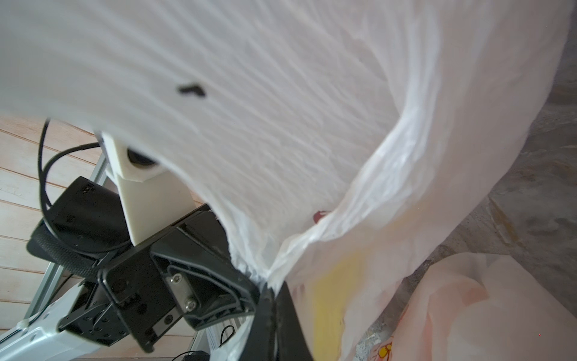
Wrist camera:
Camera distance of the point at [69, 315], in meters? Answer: 0.184 meters
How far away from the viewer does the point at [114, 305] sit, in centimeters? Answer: 12.0 centimeters
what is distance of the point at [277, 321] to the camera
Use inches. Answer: 2.6 inches
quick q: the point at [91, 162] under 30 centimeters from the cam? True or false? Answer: false
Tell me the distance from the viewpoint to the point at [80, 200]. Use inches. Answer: 6.4 inches
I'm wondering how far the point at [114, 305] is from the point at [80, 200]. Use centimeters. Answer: 9.3 centimeters
